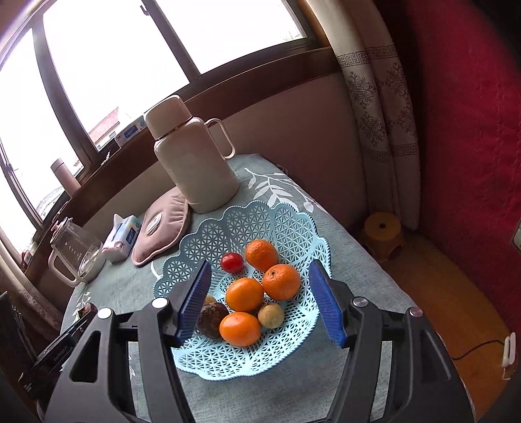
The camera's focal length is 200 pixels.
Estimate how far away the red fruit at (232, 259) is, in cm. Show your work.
Physical size: about 2.7 cm
Edge pixels: (232, 252), (232, 273)
Apparent size = 273 - 252 = 21 px
Distance = focal length * physical size / apparent size = 200 * 2.7 / 21 = 25.7 cm
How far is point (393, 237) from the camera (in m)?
0.768
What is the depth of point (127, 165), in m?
0.545
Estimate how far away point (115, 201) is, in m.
0.580
